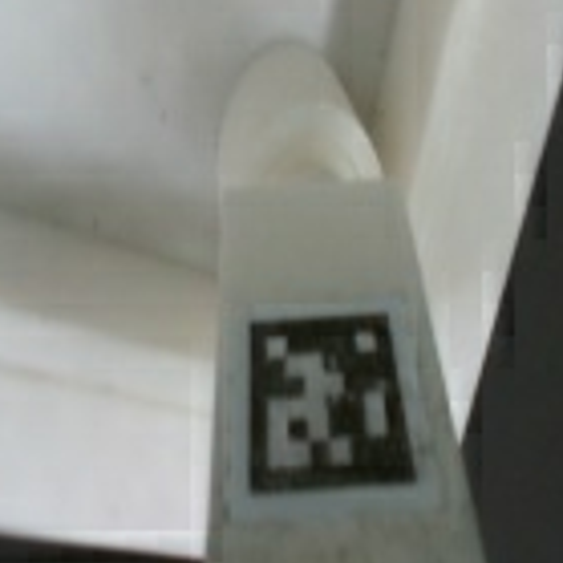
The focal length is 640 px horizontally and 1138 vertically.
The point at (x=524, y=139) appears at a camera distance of 0.132 m.
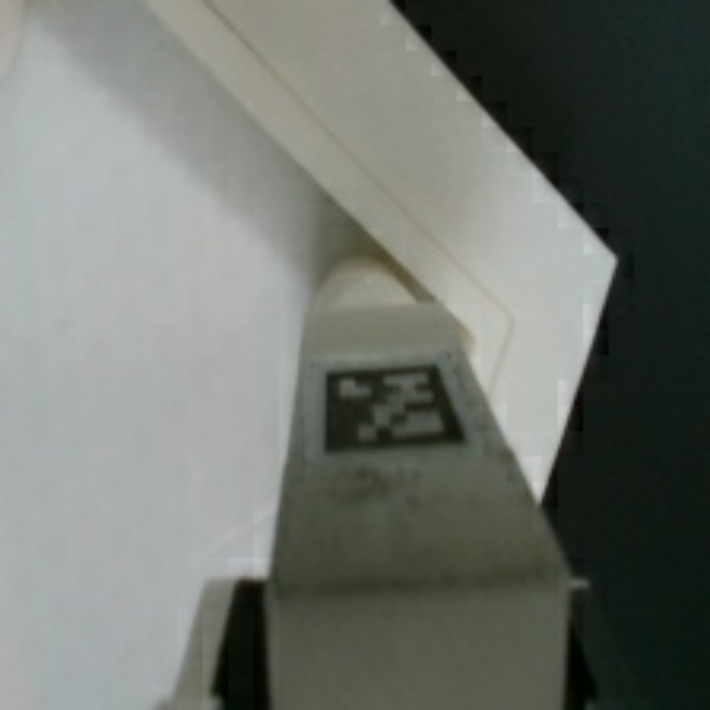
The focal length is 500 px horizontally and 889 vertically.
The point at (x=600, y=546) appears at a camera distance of 0.165 m.
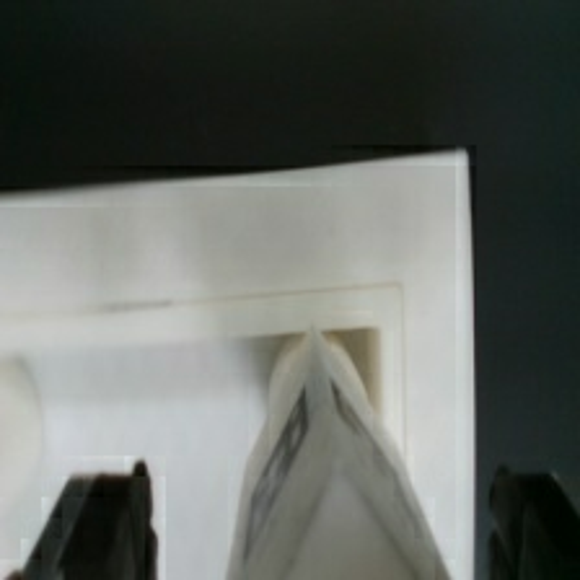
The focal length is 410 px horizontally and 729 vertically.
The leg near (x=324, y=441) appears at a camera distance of 0.063 m.
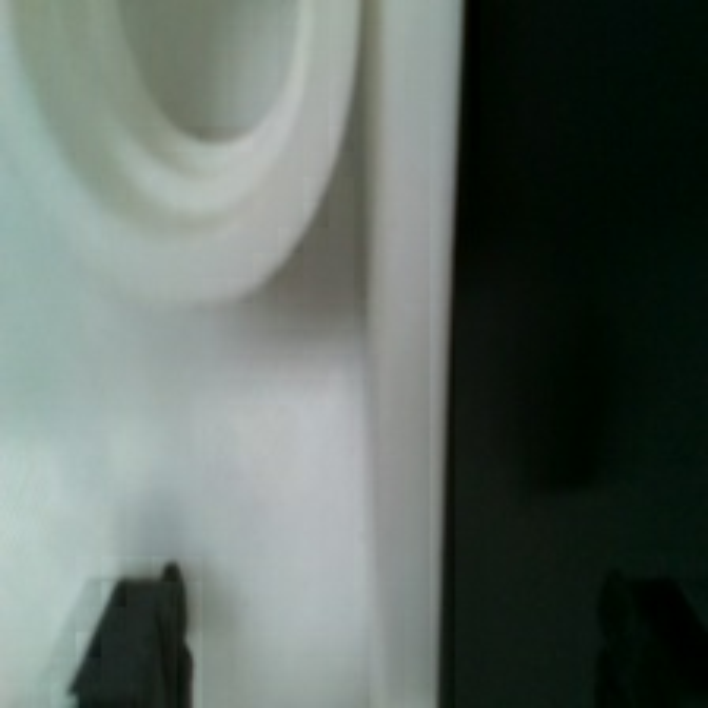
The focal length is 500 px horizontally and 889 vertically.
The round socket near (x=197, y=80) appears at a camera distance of 0.069 m.
